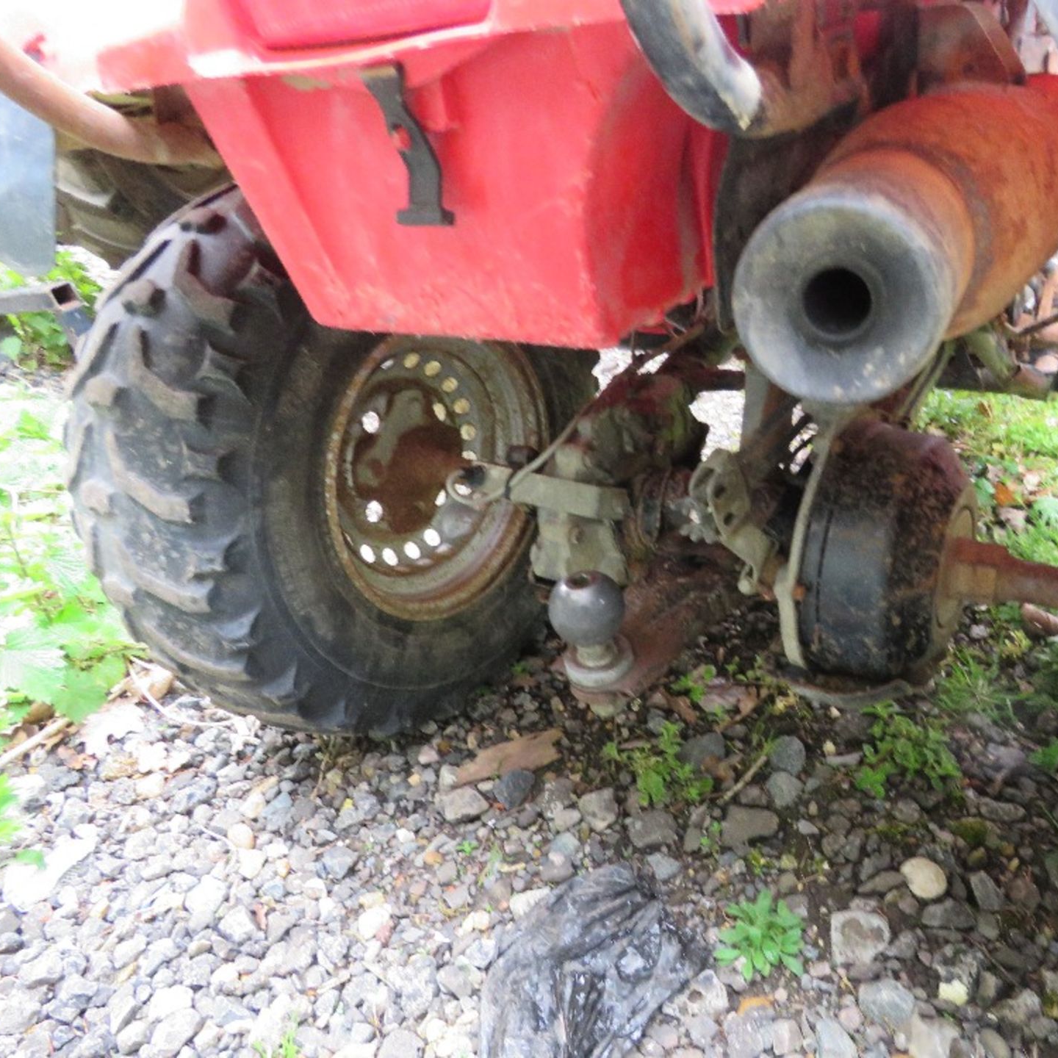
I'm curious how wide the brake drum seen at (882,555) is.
Around 12.0 cm, I'd say.
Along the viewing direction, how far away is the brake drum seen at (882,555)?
The depth is 106.9 cm.
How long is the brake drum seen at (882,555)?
It's about 22.0 cm long.
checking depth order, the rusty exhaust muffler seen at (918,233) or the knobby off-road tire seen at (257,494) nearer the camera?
Should be the rusty exhaust muffler.
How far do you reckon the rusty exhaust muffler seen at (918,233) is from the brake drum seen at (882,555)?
It comes to 44.7 cm.
